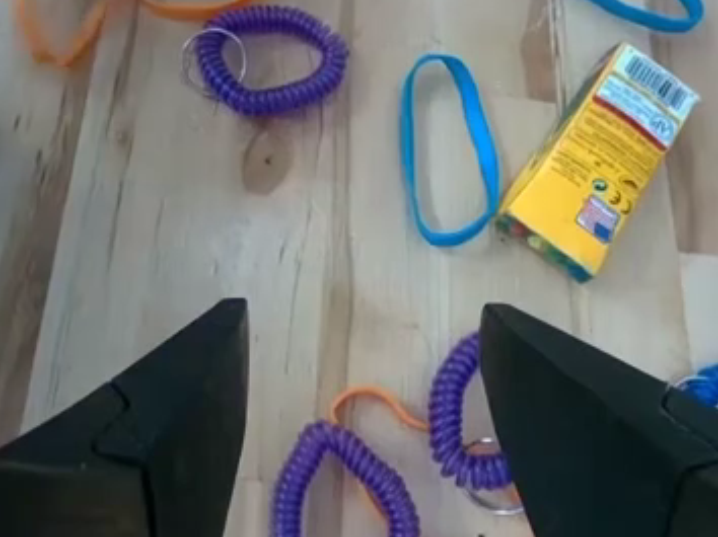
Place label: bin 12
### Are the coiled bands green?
No, they're purple.

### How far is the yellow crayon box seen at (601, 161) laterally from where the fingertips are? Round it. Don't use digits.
ten centimetres right

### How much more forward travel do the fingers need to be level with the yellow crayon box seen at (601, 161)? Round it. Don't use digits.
thirteen centimetres

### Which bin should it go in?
Bin 12.

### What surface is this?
A light wooden surface.

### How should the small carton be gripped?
Grip it gently across its narrow sides so the cardboard isn't crushed.

